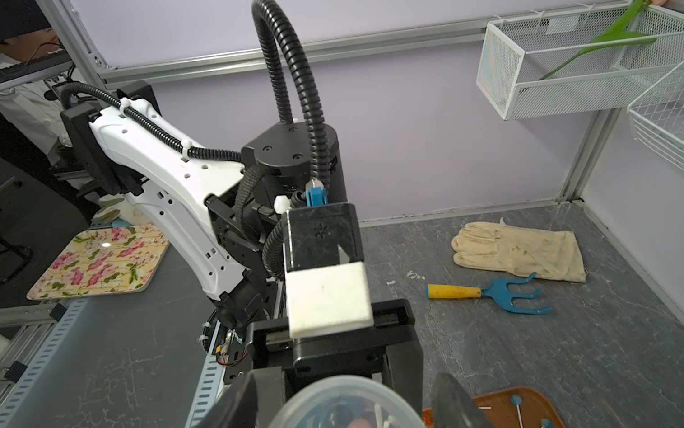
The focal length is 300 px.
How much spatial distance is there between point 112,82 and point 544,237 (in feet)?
3.062

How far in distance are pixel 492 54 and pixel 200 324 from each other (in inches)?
28.72

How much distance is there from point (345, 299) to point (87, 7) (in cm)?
70.7

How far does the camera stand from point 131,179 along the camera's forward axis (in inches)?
15.10

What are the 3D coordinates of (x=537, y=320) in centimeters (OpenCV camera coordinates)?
(35.5, 18.0, 54.7)

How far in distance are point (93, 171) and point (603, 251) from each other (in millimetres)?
897

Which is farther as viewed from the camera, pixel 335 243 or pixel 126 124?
pixel 126 124

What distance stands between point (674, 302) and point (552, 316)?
21.2 centimetres

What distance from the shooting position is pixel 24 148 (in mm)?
1103

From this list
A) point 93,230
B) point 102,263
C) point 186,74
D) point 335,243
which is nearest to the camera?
point 335,243

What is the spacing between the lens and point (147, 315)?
0.652 metres

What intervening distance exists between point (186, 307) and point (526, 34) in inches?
32.74

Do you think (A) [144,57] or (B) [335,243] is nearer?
(B) [335,243]

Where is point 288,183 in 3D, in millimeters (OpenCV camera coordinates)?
(-36, -19, 204)

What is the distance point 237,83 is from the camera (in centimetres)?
60.5

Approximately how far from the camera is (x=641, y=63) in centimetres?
53.1

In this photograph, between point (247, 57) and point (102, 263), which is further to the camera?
point (102, 263)

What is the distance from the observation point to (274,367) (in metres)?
0.166

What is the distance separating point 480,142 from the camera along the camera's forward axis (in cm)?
69.3

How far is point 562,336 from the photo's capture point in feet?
1.710

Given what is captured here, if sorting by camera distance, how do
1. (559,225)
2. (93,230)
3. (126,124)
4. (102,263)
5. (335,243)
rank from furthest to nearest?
(93,230) > (102,263) > (559,225) > (126,124) > (335,243)

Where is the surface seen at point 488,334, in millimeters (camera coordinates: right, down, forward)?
(262, 201, 540)

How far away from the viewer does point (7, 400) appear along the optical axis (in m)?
0.553
